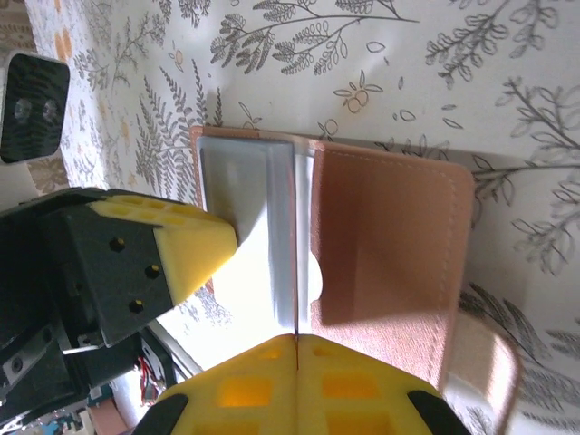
What's the depth of the spot at [207, 377] in this frame in inches?
I'd say 2.7 in.
The spot at [260, 271] is how far from the camera in inches?
Depth: 6.6 in.
What is the distance between the camera and the spot at [546, 406] in inches?
3.8 in, roughly.
i need the depth for the spot at [162, 181]
Give it in inches.
I'd say 10.4 in.
Is the spot at [82, 343] more in the foreground than the spot at [406, 195]?
No
What's the z-distance of the spot at [133, 246] from the camera in inches?
5.6 in or so.
